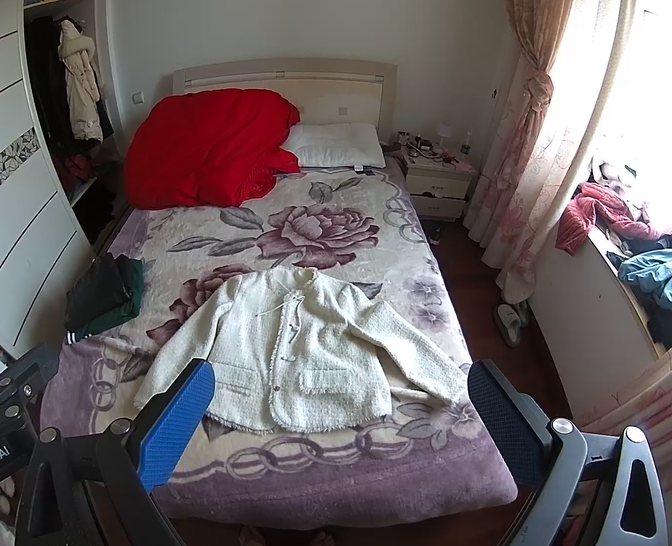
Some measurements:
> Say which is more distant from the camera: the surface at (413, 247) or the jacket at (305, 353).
the surface at (413, 247)
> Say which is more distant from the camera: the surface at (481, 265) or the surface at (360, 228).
the surface at (481, 265)
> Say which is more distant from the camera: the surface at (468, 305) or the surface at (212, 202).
the surface at (468, 305)
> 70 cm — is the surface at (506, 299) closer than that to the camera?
nope
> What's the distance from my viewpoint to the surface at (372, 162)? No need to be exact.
151 cm
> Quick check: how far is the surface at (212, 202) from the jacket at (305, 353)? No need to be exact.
84 cm
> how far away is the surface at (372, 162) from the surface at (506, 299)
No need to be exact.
102 cm
